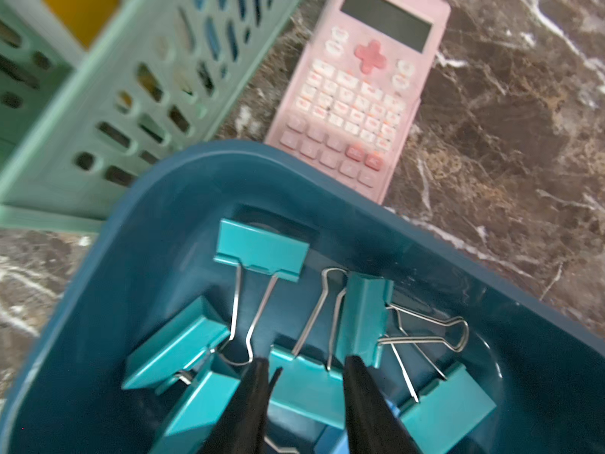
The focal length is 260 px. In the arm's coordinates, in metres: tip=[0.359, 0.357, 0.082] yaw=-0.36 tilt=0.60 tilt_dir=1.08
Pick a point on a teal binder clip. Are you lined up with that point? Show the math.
Teal binder clip: at (196, 330)
Going straight down, the gripper lands at: (295, 328)
Error right in the image ~ -0.055 m
Error up in the image ~ 0.004 m
Image right, in the arm's axes = (cos(yaw), sin(yaw)) = (cos(-0.36), sin(-0.36)) = (0.936, -0.352)
Image up, in the arm's axes = (-sin(yaw), cos(yaw)) = (0.352, 0.936)
Move = error right * image right + error up * image up = -0.055 * (0.936, -0.352) + 0.004 * (0.352, 0.936) = (-0.050, 0.023) m
New position = tip + move = (0.359, 0.357) + (-0.050, 0.023) = (0.309, 0.380) m
Distance to move = sqrt((-0.050)**2 + 0.023**2) = 0.055 m
Lined up (within 0.02 m)? 0.055 >= 0.02, so no
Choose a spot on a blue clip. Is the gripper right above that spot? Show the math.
Blue clip: at (363, 325)
Going straight down, the gripper lands at: (295, 328)
Error right in the image ~ 0.037 m
Error up in the image ~ 0.004 m
Image right, in the arm's axes = (cos(yaw), sin(yaw)) = (cos(-0.36), sin(-0.36)) = (0.936, -0.352)
Image up, in the arm's axes = (-sin(yaw), cos(yaw)) = (0.352, 0.936)
Move = error right * image right + error up * image up = 0.037 * (0.936, -0.352) + 0.004 * (0.352, 0.936) = (0.036, -0.009) m
New position = tip + move = (0.359, 0.357) + (0.036, -0.009) = (0.395, 0.348) m
Distance to move = sqrt(0.036**2 + (-0.009)**2) = 0.037 m
Lined up (within 0.02 m)? 0.037 >= 0.02, so no
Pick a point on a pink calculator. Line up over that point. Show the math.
Pink calculator: at (350, 103)
Going straight down, the gripper lands at: (295, 328)
Error right in the image ~ 0.032 m
Error up in the image ~ 0.131 m
Image right, in the arm's axes = (cos(yaw), sin(yaw)) = (cos(-0.36), sin(-0.36)) = (0.936, -0.352)
Image up, in the arm's axes = (-sin(yaw), cos(yaw)) = (0.352, 0.936)
Move = error right * image right + error up * image up = 0.032 * (0.936, -0.352) + 0.131 * (0.352, 0.936) = (0.076, 0.111) m
New position = tip + move = (0.359, 0.357) + (0.076, 0.111) = (0.435, 0.468) m
Distance to move = sqrt(0.076**2 + 0.111**2) = 0.135 m
Lined up before moving (within 0.02 m)? 0.135 >= 0.02, so no
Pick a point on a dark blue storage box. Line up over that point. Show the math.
Dark blue storage box: at (562, 386)
Going straight down, the gripper lands at: (295, 328)
Error right in the image ~ 0.143 m
Error up in the image ~ -0.024 m
Image right, in the arm's axes = (cos(yaw), sin(yaw)) = (cos(-0.36), sin(-0.36)) = (0.936, -0.352)
Image up, in the arm's axes = (-sin(yaw), cos(yaw)) = (0.352, 0.936)
Move = error right * image right + error up * image up = 0.143 * (0.936, -0.352) + (-0.024) * (0.352, 0.936) = (0.125, -0.073) m
New position = tip + move = (0.359, 0.357) + (0.125, -0.073) = (0.484, 0.284) m
Distance to move = sqrt(0.125**2 + (-0.073)**2) = 0.145 m
Lined up before moving (within 0.02 m)? 0.145 >= 0.02, so no
